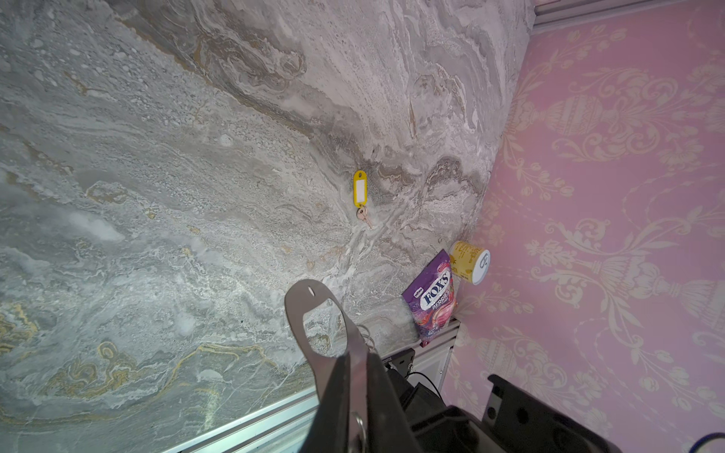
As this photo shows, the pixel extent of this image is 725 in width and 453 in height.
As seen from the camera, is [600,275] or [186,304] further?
[600,275]

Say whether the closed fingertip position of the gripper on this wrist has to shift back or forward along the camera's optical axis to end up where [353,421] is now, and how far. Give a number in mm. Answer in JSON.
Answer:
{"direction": "back", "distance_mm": 27}

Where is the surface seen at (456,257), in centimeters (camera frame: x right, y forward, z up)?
(21.0, 55.0, -7.2)

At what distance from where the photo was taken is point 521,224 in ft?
2.018

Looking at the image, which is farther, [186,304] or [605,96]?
[605,96]

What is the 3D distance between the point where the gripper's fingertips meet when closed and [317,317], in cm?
28.4

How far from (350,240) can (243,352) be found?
18.4cm

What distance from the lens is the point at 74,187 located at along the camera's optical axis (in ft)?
0.592

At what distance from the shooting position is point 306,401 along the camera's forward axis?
391 millimetres

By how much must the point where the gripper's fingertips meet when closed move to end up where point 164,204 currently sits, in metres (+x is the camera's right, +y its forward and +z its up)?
(-0.165, 0.122, 0.065)

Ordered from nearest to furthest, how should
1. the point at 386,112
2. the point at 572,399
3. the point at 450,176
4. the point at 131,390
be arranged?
the point at 131,390
the point at 386,112
the point at 450,176
the point at 572,399

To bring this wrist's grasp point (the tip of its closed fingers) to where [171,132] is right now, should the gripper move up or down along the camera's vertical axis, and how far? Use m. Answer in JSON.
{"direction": "up", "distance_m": 0.119}

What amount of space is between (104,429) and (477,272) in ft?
1.877

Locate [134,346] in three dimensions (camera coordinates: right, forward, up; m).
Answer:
(-0.201, 0.228, -0.105)

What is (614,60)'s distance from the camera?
0.506 meters

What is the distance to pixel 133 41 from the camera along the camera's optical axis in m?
0.181

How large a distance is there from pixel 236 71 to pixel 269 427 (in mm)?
416

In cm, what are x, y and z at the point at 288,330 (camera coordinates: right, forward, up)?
(-9.3, 33.4, -13.3)

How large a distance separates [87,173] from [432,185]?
431 mm

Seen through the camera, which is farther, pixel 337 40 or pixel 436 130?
pixel 436 130

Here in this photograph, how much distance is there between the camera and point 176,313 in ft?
0.800

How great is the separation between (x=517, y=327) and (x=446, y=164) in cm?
42.6

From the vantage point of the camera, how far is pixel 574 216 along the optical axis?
0.544m

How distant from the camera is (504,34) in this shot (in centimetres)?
48.9

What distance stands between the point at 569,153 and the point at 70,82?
0.755m

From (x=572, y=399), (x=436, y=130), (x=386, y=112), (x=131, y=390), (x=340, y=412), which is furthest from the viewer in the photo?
(x=572, y=399)

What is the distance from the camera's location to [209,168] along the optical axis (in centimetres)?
23.1
